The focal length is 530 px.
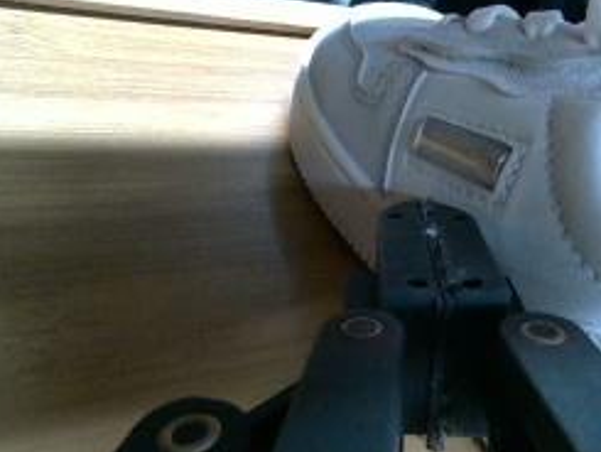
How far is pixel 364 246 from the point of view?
117 mm

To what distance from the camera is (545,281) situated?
0.091 m

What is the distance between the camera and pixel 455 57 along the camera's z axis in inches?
4.74

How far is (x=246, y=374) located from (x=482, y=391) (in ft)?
0.161

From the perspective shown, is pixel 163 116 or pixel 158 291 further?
pixel 163 116

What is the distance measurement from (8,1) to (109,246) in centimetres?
9.9

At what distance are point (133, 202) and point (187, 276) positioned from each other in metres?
0.024

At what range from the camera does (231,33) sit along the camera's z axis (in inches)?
7.63

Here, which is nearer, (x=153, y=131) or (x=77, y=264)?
(x=77, y=264)

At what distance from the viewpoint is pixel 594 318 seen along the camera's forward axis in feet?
0.284

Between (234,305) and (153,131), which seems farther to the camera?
(153,131)

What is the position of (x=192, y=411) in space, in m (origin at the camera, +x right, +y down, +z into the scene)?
(-0.012, 0.020, 0.061)

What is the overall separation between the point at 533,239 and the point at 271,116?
3.83 inches

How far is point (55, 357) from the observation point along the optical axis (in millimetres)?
103

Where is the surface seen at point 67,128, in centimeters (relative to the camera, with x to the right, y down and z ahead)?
(-5.8, -2.4, 14.3)

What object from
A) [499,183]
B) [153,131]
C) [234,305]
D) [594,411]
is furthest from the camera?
[153,131]

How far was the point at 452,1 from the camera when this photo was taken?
149.0 centimetres

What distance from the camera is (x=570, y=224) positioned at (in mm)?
100

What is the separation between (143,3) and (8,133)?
0.072 m

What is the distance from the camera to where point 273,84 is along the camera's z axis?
0.179m

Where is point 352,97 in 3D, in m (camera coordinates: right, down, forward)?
(0.013, -0.032, 0.132)

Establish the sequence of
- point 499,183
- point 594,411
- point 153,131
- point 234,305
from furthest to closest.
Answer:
1. point 153,131
2. point 234,305
3. point 499,183
4. point 594,411

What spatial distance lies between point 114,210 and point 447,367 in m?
0.086
